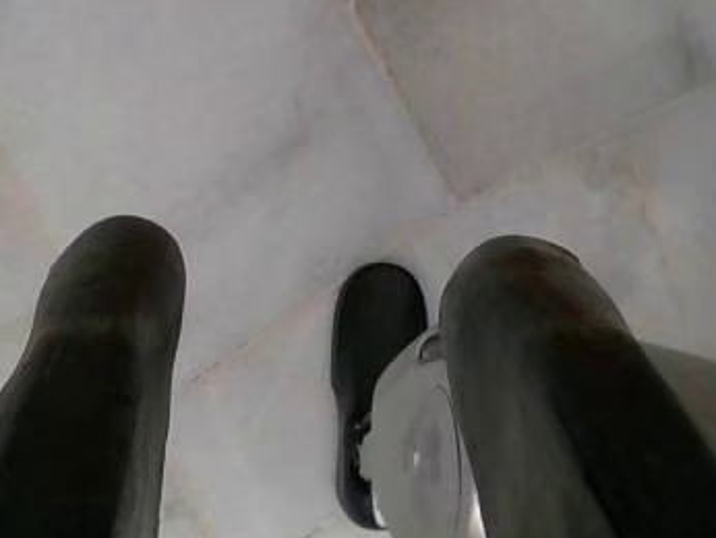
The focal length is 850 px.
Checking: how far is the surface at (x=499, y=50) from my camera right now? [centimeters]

It's 65.8 cm away.

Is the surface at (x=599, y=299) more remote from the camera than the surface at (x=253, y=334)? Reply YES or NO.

NO

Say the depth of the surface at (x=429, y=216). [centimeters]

Depth: 65.7 cm.

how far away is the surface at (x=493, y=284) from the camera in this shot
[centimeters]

It's roughly 10.0 cm from the lens.

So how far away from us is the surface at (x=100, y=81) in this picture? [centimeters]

Maybe 63.3 cm.

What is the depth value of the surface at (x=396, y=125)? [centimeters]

Approximately 65.3 cm.

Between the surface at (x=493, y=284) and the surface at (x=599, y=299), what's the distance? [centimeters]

That's roughly 1.2 cm.

